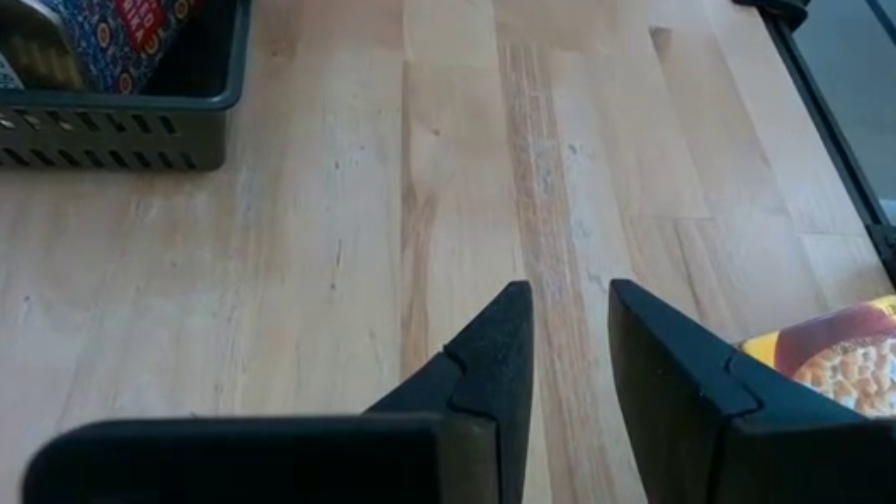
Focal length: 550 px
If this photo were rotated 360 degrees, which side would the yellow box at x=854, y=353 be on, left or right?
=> Right
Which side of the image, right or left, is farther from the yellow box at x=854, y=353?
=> Left
